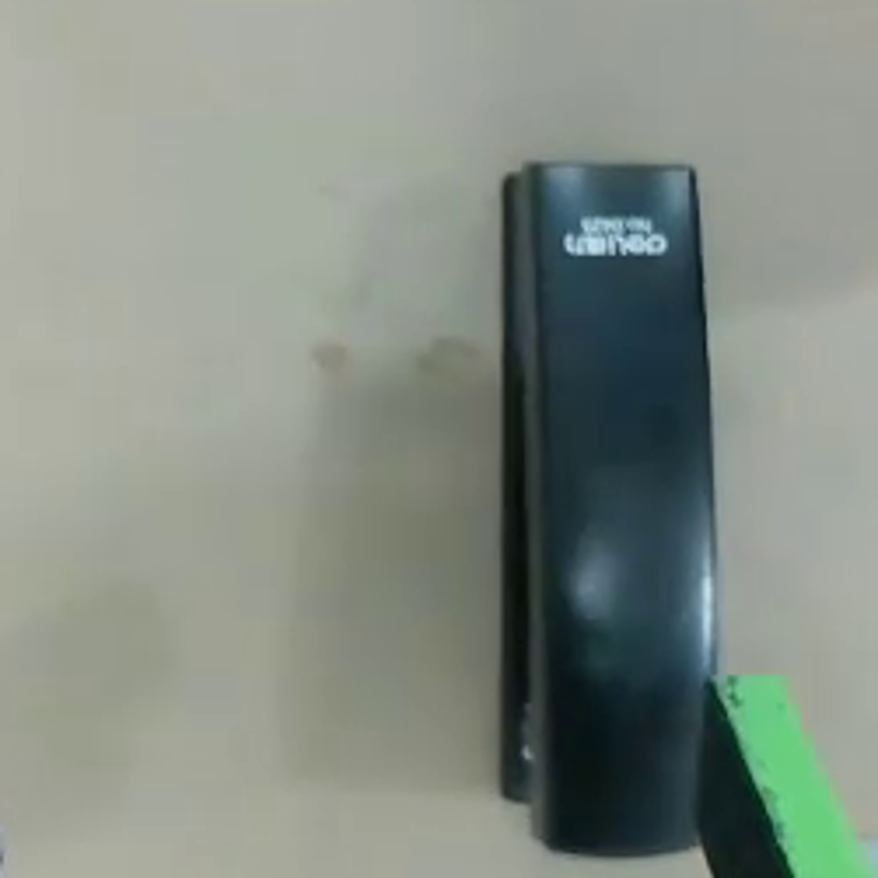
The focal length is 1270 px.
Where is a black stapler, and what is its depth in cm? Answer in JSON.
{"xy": [606, 540], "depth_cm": 19.1}
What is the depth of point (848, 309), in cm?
23.7
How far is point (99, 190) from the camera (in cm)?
22.9
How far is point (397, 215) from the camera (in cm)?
23.2
